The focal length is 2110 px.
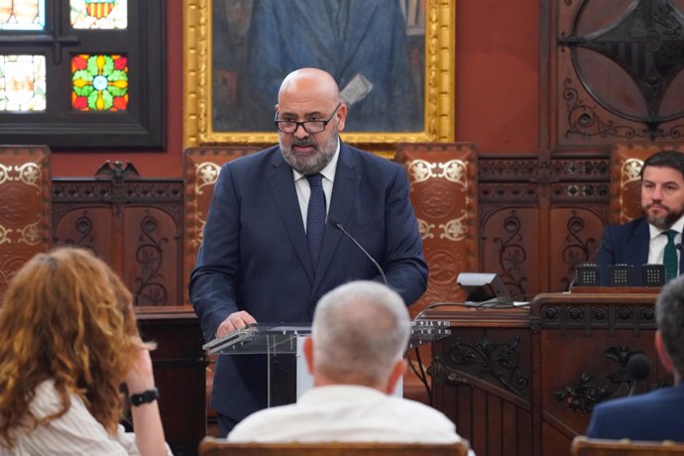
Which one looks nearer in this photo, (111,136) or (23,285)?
(23,285)

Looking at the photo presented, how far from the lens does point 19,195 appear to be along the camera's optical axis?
1100 centimetres

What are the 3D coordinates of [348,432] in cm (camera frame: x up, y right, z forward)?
(-35, 1, 362)

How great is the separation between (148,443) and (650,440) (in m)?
1.15

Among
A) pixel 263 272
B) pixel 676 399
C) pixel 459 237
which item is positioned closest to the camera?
pixel 676 399

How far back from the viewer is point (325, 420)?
11.9 ft

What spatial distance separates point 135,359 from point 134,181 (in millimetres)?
7353

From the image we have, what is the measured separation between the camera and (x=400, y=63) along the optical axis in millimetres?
12713

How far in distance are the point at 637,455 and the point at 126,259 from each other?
825 cm

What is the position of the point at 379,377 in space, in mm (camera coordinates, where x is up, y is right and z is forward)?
(-262, 65, 3709)

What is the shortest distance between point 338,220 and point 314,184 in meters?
0.21

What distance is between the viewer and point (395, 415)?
144 inches

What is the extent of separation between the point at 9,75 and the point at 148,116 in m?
0.90

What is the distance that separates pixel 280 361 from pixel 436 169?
5.30m

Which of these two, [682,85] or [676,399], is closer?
[676,399]

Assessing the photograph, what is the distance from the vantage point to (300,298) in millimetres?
6415

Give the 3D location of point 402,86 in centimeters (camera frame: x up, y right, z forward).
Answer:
(85, 37, 1269)

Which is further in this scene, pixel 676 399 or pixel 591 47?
pixel 591 47

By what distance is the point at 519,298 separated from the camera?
11257 millimetres

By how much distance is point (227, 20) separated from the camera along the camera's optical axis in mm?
12752

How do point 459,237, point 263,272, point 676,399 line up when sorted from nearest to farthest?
point 676,399 < point 263,272 < point 459,237

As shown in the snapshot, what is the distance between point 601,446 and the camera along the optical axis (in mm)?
3547

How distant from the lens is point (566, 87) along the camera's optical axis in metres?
12.4
